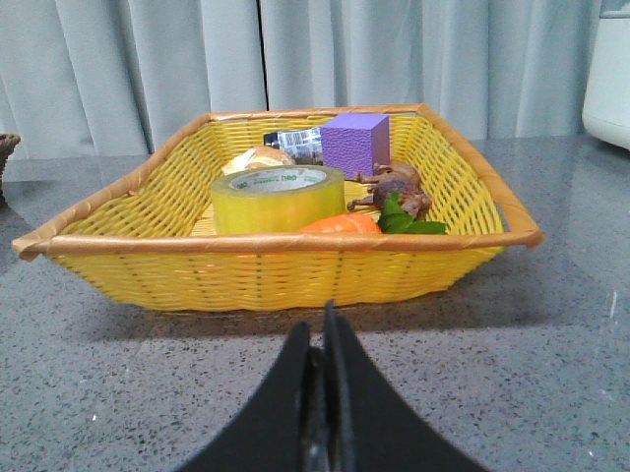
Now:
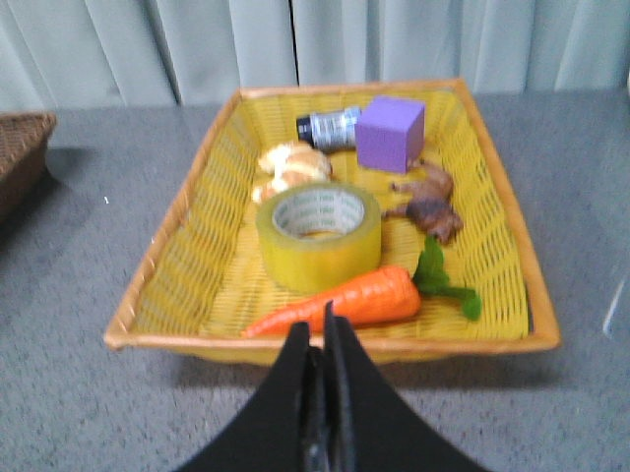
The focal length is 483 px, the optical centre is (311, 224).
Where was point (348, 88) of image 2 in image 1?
[316, 112]
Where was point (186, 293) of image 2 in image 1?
hidden
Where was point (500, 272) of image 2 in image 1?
[471, 214]
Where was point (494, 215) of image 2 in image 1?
[462, 176]
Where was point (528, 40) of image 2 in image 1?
[485, 90]
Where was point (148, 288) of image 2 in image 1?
[78, 224]
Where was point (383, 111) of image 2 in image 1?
[348, 120]
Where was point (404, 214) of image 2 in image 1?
[371, 202]
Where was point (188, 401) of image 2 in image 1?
[109, 352]
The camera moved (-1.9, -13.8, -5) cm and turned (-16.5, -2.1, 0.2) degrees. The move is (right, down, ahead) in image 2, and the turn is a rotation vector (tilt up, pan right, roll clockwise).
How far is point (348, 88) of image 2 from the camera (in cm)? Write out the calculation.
In image 1: (316, 112)
Lens distortion: small
With the camera's turn undone = (316, 112) rotated by (16.5, 2.1, -0.2) degrees = (335, -50)
Shift in y = -50 − 88 = -138 px
Pixels from centre = -50 − 224 = -274 px
Depth = (focal length × move down − pixels from centre × move ahead) ÷ shift = (483 × (-13.8) − (-274) × (-5)) ÷ (-138) = (-6665.4 − 1370) ÷ (-138) = -8035.4 ÷ (-138) = 58.2 cm
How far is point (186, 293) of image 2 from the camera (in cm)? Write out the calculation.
In image 1: hidden, so can't triangulate
Depth by eye ≈ 39.2 cm
